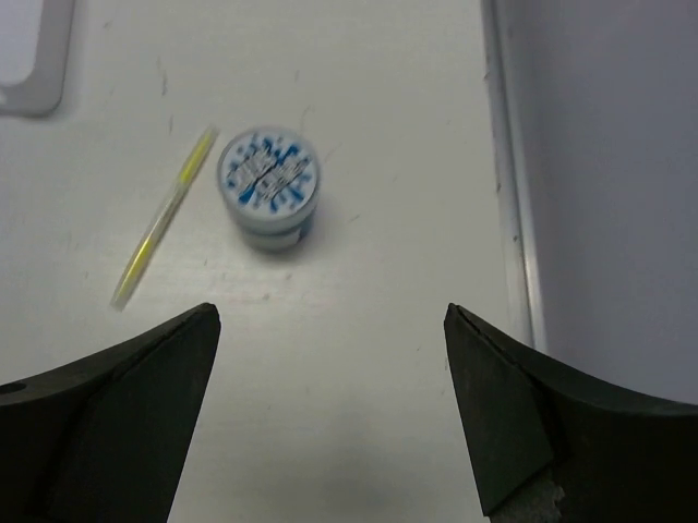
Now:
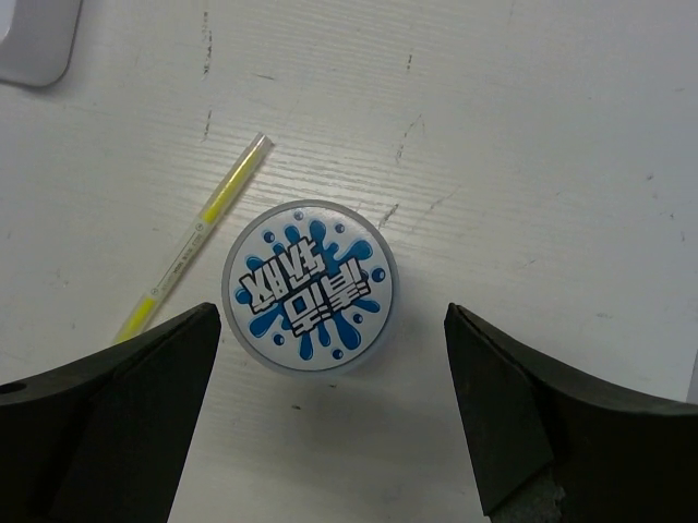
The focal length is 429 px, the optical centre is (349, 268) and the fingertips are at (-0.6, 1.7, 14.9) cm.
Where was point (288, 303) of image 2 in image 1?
[258, 184]
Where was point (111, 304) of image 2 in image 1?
[116, 251]
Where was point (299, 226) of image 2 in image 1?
[257, 140]
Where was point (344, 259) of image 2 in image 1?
[286, 156]
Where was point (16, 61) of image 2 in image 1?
[31, 93]
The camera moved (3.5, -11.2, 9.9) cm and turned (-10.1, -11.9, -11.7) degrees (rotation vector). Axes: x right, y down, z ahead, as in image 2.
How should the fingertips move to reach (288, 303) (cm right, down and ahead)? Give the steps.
In image 1: (258, 184)
Lens distortion: small
With the camera's turn undone = (258, 184) rotated by (10.1, 11.9, 11.7) degrees = (373, 96)
Parallax in y = 96 - 303 = -207 px
Pixels from centre = 96 - 268 = -172 px
Depth = (focal length · move down - pixels from centre · move ahead) / parallax = (429 · (-11.2) - (-172) · 9.9) / (-207) = (-4804.8 - (-1702.8)) / (-207) = -3102 / (-207) = 15.0 cm
Right of the camera = (x - centre x) · depth / focal length = (288 - 349) · 15.0 / 429 = -2.1 cm
Down from the camera = (y - centre y) · depth / focal length = (303 - 268) · 15.0 / 429 = 1.2 cm
From the fingertips = (right, down, depth) - fingertips = (-2.1, 1.2, 15.0) - (-0.6, 1.7, 14.9) = (-1.5, -0.5, 0.1) cm
Between the fingers? yes
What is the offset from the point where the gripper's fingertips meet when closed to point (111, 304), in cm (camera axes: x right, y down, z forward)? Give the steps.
In image 1: (116, 251)
Lens distortion: small
With the camera's turn undone = (116, 251) rotated by (10.1, 11.9, 11.7) degrees = (231, 143)
Parallax in y = 143 - 304 = -161 px
Pixels from centre = 143 - 268 = -125 px
Depth = (focal length · move down - pixels from centre · move ahead) / parallax = (429 · (-11.2) - (-125) · 9.9) / (-161) = (-4804.8 - (-1237.5)) / (-161) = -3567.3 / (-161) = 22.2 cm
Right of the camera = (x - centre x) · depth / focal length = (111 - 349) · 22.2 / 429 = -12.3 cm
Down from the camera = (y - centre y) · depth / focal length = (304 - 268) · 22.2 / 429 = 1.9 cm
From the fingertips = (right, down, depth) - fingertips = (-12.3, 1.9, 22.2) - (-0.6, 1.7, 14.9) = (-11.7, 0.2, 7.3) cm
Between the fingers? no
